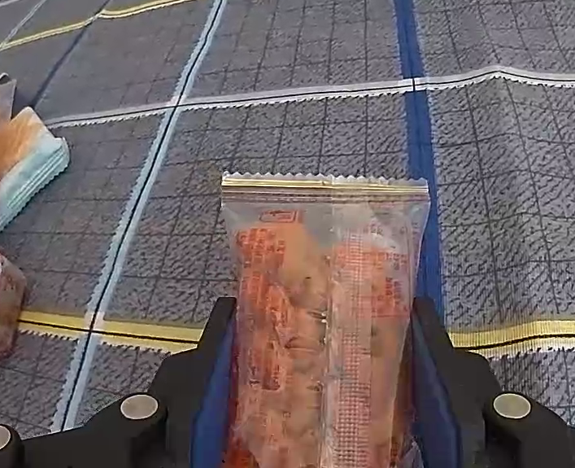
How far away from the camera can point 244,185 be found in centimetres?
13.1

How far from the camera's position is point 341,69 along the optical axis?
20.4 cm

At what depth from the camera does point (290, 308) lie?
0.11 meters

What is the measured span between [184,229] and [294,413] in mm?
85

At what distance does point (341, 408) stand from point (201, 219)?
0.295ft

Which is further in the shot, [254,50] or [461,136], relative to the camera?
[254,50]

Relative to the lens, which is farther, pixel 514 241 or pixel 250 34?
pixel 250 34

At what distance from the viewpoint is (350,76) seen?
0.20m

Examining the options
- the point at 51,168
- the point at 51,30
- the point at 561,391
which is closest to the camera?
the point at 561,391

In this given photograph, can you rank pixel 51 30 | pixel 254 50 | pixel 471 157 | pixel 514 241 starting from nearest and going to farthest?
pixel 514 241, pixel 471 157, pixel 254 50, pixel 51 30

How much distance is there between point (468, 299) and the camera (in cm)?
13.1

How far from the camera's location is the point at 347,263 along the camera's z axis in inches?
4.61

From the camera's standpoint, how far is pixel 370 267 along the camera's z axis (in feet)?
0.39

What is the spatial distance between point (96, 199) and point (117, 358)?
0.07 meters

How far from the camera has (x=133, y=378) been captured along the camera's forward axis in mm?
141

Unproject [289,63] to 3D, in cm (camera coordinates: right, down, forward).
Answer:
(0.0, -7.7, 21.6)

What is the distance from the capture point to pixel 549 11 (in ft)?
0.66

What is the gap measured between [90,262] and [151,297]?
0.03m

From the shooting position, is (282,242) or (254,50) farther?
(254,50)

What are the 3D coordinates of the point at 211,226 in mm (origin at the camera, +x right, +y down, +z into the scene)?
(-26, -2, 168)

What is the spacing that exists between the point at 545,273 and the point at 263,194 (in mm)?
81

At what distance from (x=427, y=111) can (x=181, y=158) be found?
0.316 ft

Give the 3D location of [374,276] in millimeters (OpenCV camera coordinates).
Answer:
(20, 10, 116)
